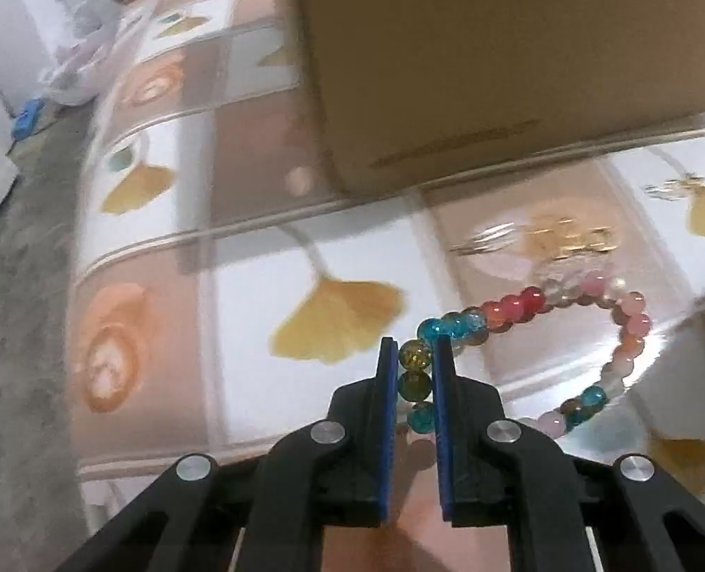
the spot at (197, 128) depth value: 23.3 centimeters.
depth to the spot at (476, 425): 8.5 centimeters.
the spot at (457, 315) distance from viewpoint: 15.3 centimeters.
